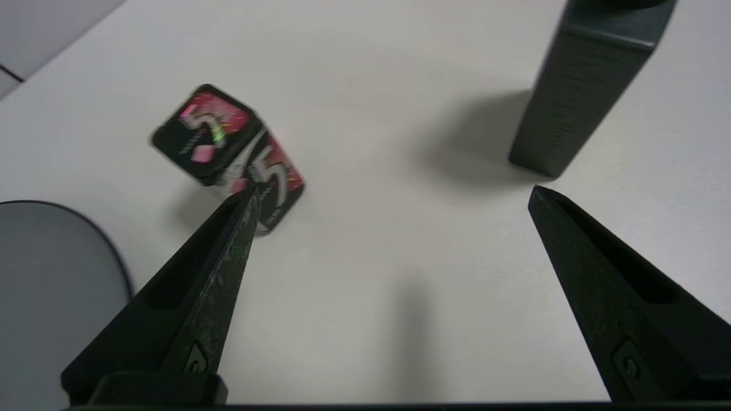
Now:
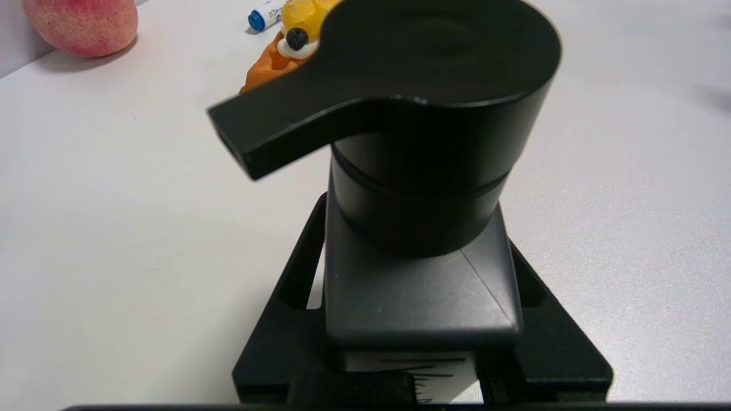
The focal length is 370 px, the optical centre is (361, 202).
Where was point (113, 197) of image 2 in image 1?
[315, 28]
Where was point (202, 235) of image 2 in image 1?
[388, 56]
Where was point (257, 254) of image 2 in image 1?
[432, 71]
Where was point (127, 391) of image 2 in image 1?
[354, 145]
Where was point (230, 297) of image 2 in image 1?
[415, 96]
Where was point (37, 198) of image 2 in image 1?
[260, 28]
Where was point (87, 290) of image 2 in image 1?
[312, 88]
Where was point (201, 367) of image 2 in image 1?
[400, 135]
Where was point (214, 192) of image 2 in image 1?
[393, 26]
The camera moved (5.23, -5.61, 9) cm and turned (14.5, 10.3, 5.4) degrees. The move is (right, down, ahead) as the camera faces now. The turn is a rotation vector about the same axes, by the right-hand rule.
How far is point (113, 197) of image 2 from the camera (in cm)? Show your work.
In image 1: (315, 28)
Lens distortion: small
Corrected for the turn = (315, 28) rotated by (-14.5, -10.3, -5.4) degrees = (240, 135)
Parallax in x = 240 - 113 = 127 px
Pixels from centre = 240 - 361 = -121 px
Depth = (focal length * move right - pixels from centre * move ahead) / parallax = (370 * 5.23 - (-121) * 9) / 127 = (1935.1 - (-1089)) / 127 = 3024.1 / 127 = 23.8 cm
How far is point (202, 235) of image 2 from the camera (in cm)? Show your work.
In image 1: (388, 56)
Lens distortion: small
Corrected for the turn = (388, 56) rotated by (-14.5, -10.3, -5.4) degrees = (313, 157)
Parallax in x = 313 - 202 = 111 px
Pixels from centre = 313 - 361 = -48 px
Depth = (focal length * move right - pixels from centre * move ahead) / parallax = (370 * 5.23 - (-48) * 9) / 111 = (1935.1 - (-432)) / 111 = 2367.1 / 111 = 21.3 cm
